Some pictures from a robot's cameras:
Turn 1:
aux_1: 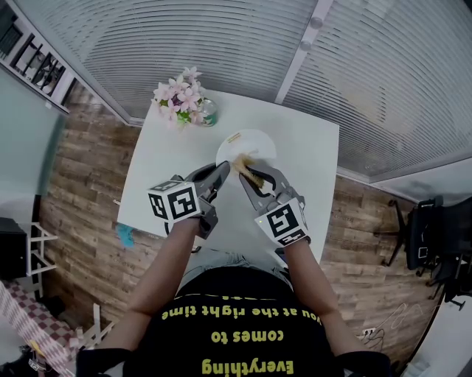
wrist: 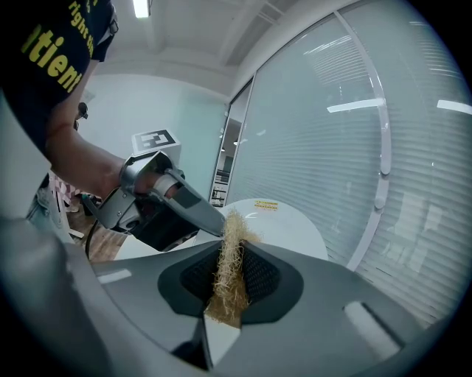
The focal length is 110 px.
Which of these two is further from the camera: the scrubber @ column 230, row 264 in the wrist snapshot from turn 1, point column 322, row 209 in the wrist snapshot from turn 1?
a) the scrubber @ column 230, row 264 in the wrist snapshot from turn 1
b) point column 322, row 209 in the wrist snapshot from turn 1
b)
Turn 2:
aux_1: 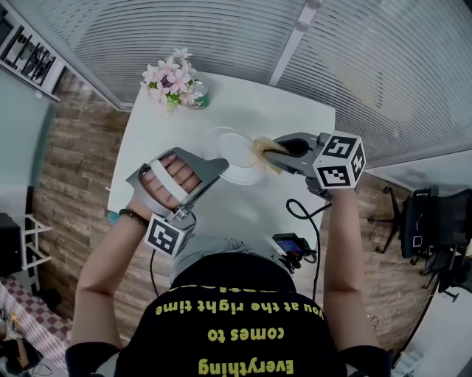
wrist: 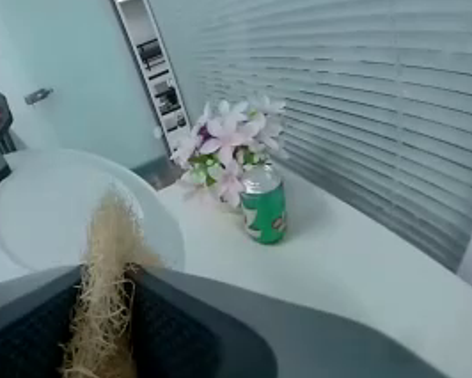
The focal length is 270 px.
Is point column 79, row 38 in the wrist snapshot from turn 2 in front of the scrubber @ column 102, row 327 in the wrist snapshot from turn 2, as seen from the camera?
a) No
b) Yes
a)
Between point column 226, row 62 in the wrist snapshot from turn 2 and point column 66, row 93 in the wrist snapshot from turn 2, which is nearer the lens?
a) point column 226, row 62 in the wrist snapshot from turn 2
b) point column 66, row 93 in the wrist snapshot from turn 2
a)
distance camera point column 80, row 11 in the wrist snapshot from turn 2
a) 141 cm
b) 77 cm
a)
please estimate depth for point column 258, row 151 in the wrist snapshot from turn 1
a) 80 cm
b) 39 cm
a)
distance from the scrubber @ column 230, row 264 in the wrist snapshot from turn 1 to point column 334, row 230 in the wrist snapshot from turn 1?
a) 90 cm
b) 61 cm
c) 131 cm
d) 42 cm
d)
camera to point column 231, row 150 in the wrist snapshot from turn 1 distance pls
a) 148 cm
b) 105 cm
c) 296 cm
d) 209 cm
d)
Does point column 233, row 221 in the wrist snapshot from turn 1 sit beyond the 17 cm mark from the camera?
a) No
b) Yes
a)
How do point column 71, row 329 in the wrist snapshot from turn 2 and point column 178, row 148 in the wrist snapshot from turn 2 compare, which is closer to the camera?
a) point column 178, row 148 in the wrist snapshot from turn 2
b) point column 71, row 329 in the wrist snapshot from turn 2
b)
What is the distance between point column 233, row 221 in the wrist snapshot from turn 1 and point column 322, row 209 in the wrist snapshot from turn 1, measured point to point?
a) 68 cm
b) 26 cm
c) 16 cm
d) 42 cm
d)
